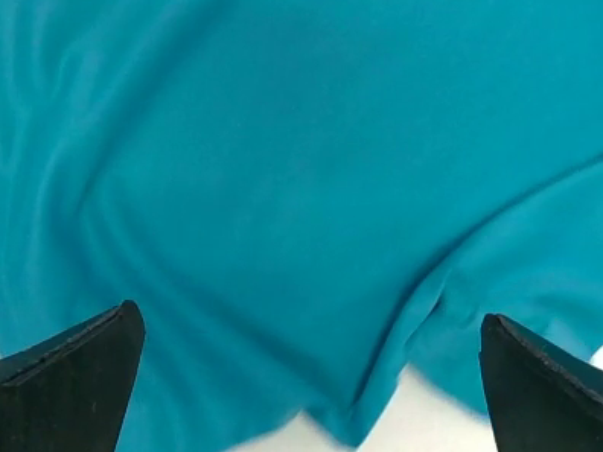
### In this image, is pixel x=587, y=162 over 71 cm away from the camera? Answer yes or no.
No.

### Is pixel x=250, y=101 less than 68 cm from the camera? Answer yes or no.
Yes.

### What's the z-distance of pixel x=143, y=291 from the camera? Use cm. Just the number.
32.3

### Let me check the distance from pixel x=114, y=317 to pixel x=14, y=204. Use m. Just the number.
0.188

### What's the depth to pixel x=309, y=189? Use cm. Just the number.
35.2

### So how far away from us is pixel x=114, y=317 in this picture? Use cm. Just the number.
13.5

